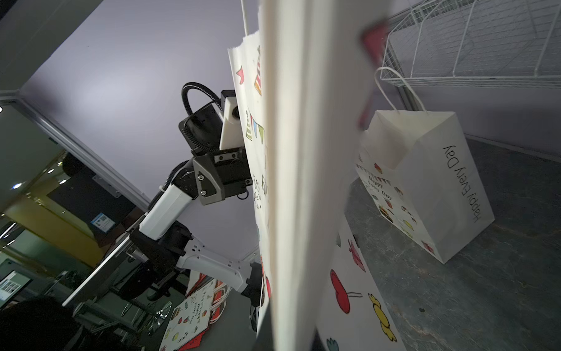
In this photo, of the smaller paper bag @ (437,183) and pixel (61,333), the one closer to the camera is the smaller paper bag @ (437,183).
The range from the camera to pixel (440,341) is 15 inches.
Out of pixel (100,268) and pixel (531,186), the one further from the camera is pixel (100,268).
Measured from the camera, pixel (391,122) is 20 inches away.
As far as I can tell, pixel (150,243) is 19 inches from the camera.
In camera coordinates, pixel (508,122) has a depth of 20 inches.
